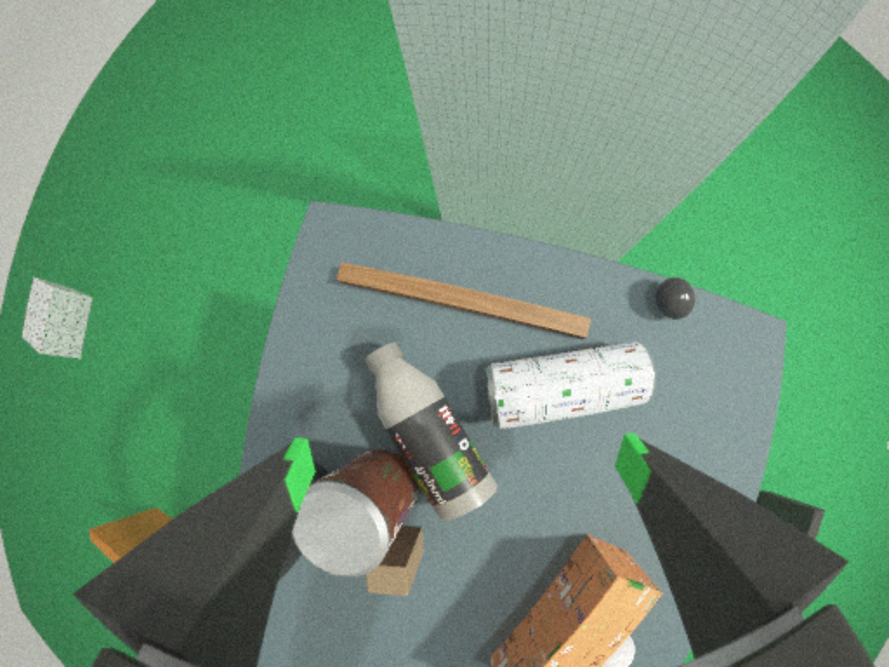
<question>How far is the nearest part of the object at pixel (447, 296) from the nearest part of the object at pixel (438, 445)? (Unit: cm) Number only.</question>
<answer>4.4</answer>
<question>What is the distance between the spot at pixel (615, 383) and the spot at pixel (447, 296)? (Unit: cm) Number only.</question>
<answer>15.5</answer>
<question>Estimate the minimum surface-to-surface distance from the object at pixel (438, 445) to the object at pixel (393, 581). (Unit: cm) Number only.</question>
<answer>2.9</answer>
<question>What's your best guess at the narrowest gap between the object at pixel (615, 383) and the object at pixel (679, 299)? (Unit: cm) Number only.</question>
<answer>4.3</answer>
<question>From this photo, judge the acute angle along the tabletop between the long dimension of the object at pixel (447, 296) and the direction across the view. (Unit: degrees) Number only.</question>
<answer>14</answer>
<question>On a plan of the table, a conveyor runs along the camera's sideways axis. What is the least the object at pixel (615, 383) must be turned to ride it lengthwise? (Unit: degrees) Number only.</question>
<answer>7</answer>
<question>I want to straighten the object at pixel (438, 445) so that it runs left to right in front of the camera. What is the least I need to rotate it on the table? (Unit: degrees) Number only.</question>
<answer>60</answer>
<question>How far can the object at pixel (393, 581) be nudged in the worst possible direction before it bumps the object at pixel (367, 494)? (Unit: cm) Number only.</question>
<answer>0.9</answer>
